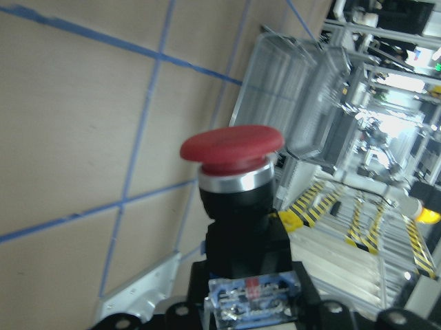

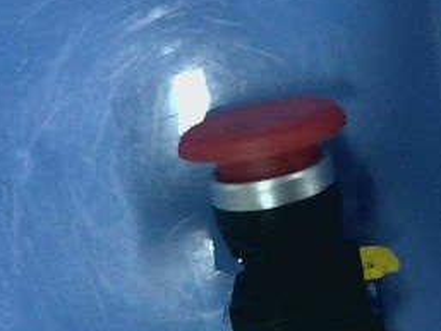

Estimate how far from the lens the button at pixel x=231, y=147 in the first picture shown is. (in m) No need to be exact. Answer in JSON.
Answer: {"result_m": 0.11}
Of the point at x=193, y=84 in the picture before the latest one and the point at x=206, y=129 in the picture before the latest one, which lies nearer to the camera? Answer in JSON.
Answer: {"result": "point at x=193, y=84 in the picture before the latest one"}
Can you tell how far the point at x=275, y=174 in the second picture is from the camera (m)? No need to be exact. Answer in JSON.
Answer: {"result_m": 0.17}
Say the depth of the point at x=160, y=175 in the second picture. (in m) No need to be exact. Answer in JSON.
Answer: {"result_m": 0.21}
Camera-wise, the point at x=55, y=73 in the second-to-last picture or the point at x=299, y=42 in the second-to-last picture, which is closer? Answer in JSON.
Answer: {"result": "point at x=55, y=73 in the second-to-last picture"}
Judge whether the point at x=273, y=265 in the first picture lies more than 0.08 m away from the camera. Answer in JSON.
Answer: {"result": true}
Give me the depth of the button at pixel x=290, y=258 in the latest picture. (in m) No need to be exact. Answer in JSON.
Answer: {"result_m": 0.18}
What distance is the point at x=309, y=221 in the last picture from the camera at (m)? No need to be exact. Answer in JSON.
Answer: {"result_m": 0.18}
